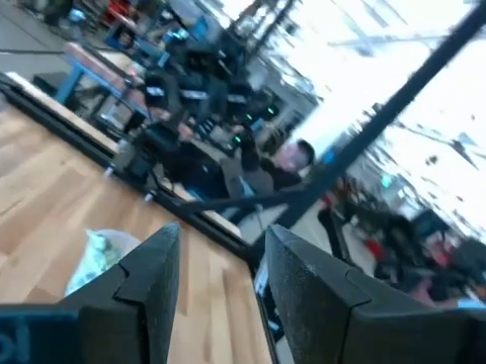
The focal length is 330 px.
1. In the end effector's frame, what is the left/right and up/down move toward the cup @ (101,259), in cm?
left by 11.8 centimeters / down by 14.8 centimeters
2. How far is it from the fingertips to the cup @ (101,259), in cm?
29.0 centimeters
